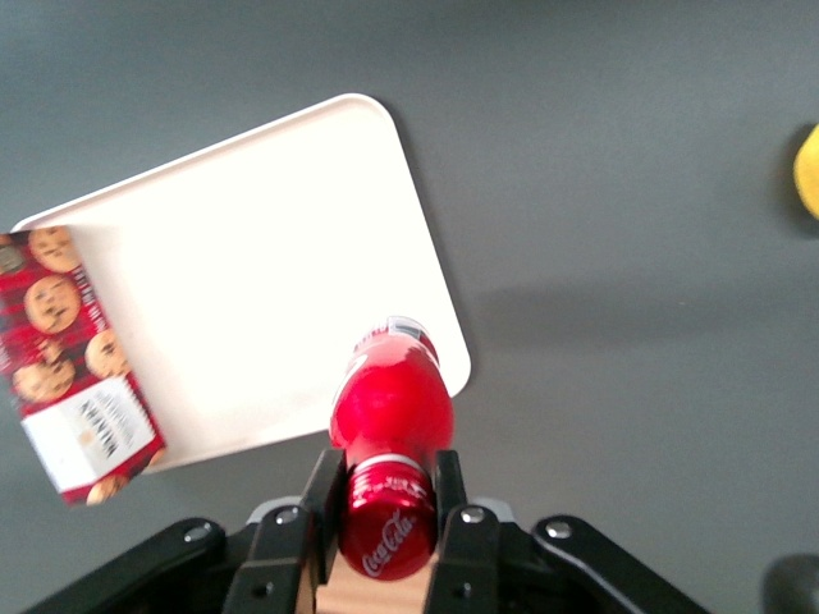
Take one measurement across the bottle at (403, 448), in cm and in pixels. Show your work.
Actual span ≈ 3.5 cm
Edge pixels: (343, 448), (445, 448)
Span in pixels = 445 − 343 = 102 px
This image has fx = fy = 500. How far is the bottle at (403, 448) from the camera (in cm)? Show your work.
Depth = focal length × actual span ÷ span in pixels = 500 × 3.5 ÷ 102 = 17.2 cm
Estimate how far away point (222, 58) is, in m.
0.376
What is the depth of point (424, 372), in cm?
18.0
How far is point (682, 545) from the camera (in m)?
0.445
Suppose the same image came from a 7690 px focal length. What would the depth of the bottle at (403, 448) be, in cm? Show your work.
Depth = focal length × actual span ÷ span in pixels = 7690 × 3.5 ÷ 102 = 263.9 cm
